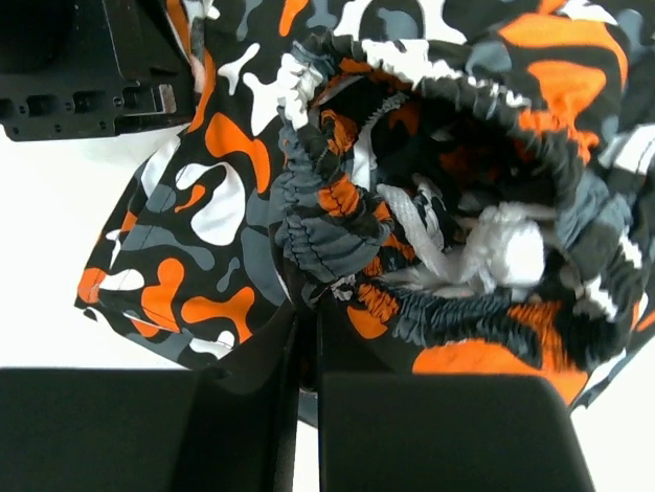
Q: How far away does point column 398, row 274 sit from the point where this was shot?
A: 0.154 m
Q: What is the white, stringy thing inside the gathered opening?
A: It looks like a white drawstring cord, loosely knotted.
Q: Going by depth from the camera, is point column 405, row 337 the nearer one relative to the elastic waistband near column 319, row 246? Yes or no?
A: no
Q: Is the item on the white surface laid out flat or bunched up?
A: Bunched up
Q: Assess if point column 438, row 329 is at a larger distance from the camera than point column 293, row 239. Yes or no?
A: yes
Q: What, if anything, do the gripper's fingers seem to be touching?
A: They seem to be pinching or touching the edge of the patterned fabric.
